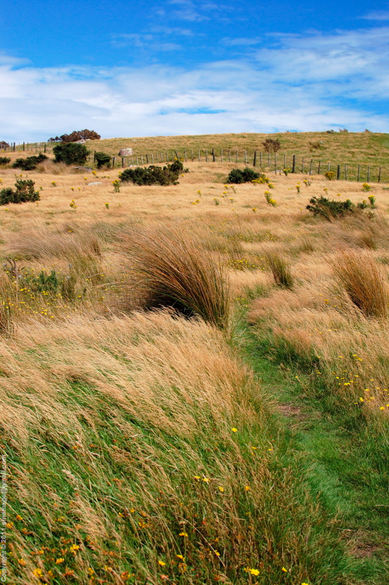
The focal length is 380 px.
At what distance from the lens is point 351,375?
3195 mm

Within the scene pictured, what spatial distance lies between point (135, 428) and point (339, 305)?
3194mm

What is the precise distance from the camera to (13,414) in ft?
7.66

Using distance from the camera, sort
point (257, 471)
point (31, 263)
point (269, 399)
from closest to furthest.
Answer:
point (257, 471) < point (269, 399) < point (31, 263)

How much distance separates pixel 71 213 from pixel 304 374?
1399cm

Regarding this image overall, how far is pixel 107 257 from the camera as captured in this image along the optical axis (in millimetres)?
5953

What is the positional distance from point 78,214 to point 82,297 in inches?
426

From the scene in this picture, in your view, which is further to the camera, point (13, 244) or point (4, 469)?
point (13, 244)

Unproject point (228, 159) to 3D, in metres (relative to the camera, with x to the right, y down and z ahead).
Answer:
(3.40, -13.39, 38.62)

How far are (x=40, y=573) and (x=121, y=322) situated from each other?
8.39 feet

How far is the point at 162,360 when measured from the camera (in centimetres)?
302

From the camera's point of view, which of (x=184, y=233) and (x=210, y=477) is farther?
(x=184, y=233)

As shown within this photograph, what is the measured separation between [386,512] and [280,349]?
1.97m

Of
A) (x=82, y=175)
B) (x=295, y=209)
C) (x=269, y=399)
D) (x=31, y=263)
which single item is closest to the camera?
(x=269, y=399)

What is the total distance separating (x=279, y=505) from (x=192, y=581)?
2.01 feet

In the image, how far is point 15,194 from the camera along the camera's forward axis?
18.9 metres

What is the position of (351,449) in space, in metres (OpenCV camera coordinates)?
(1.04, 1.04, 2.54)

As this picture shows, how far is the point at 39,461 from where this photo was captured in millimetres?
2066

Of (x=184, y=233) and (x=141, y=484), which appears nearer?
(x=141, y=484)

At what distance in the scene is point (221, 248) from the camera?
8578mm

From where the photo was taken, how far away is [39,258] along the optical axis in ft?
25.5

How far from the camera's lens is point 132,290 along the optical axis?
15.2 ft

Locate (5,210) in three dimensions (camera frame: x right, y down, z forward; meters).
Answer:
(-8.07, -3.51, 16.36)
